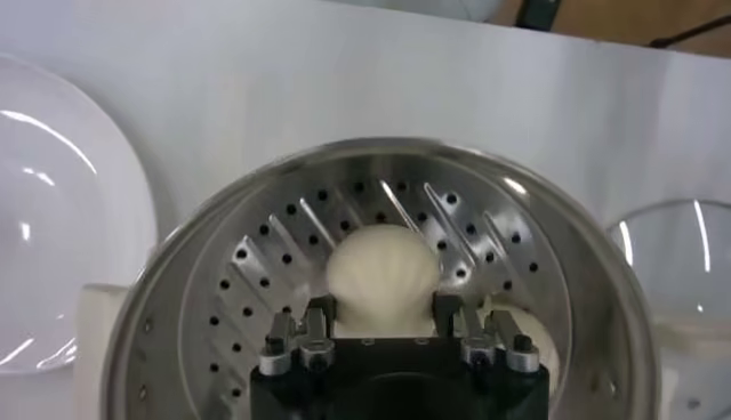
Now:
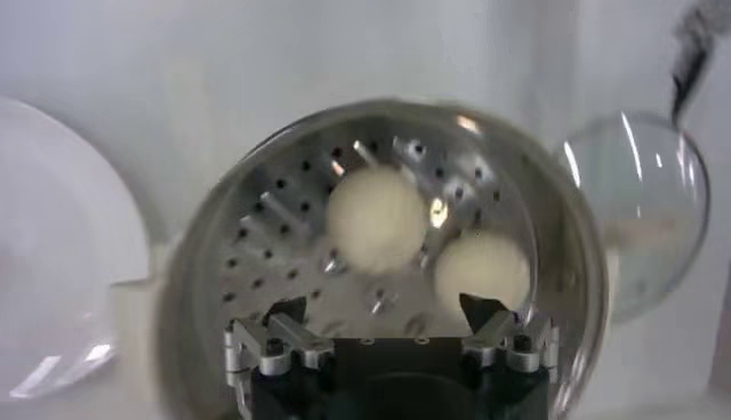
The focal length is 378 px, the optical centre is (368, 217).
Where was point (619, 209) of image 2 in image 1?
[677, 306]
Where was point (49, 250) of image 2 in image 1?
[64, 229]
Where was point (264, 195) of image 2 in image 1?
[272, 218]
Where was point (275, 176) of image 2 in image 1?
[287, 199]
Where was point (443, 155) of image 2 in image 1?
[478, 211]
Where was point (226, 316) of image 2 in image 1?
[208, 340]
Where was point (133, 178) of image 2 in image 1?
[158, 173]
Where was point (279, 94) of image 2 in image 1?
[320, 115]
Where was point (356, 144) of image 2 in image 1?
[383, 182]
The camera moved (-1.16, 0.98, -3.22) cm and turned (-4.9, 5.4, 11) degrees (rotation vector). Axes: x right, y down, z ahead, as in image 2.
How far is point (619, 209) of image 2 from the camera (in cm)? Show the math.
Same point in image 1: (677, 306)
Lens distortion: small
Corrected for the turn = (677, 306) rotated by (4.9, -5.4, -11) degrees = (627, 215)
Parallax in x = 627 - 619 = 8 px, too small to triangulate
Depth: about 50.3 cm
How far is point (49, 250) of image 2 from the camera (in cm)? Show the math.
Same point in image 1: (64, 229)
Lens distortion: small
Corrected for the turn = (64, 229) rotated by (4.9, -5.4, -11) degrees = (8, 263)
Parallax in x = 8 - 49 = -41 px
Pixels from centre = 8 - 368 = -360 px
Depth = (focal length * move right - pixels from centre * move ahead) / parallax = (378 * (-1.16) - (-360) * (-3.22)) / (-41) = (-438.48 - 1159.2) / (-41) = -1597.68 / (-41) = 39.0 cm
